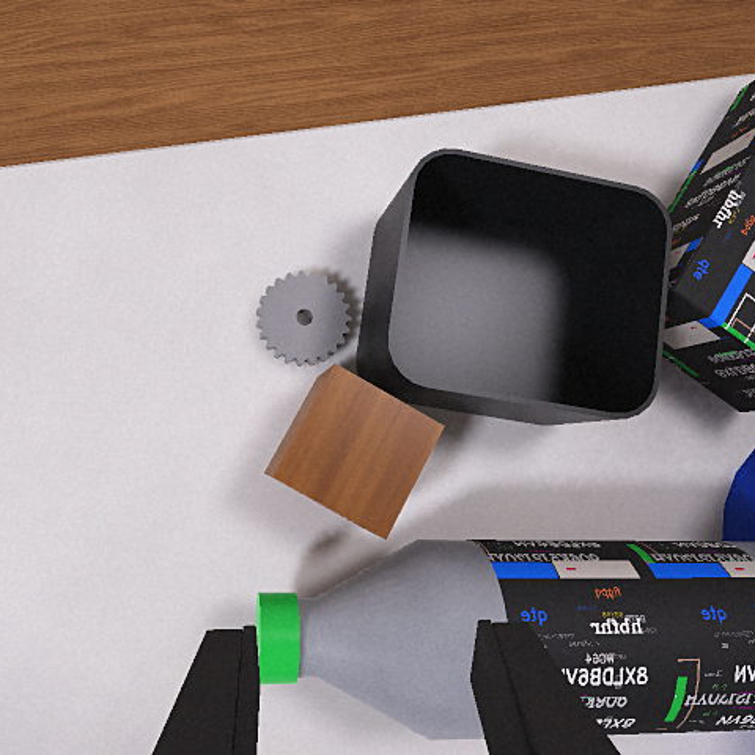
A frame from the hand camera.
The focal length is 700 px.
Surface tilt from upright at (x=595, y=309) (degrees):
0
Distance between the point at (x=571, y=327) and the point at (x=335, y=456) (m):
0.13
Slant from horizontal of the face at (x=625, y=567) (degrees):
55
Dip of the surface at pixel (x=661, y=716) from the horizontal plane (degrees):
38
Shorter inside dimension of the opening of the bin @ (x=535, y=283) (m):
0.08
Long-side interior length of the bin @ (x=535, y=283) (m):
0.10
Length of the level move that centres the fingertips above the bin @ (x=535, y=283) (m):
0.13
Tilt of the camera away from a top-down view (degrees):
14
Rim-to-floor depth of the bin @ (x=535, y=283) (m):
0.05
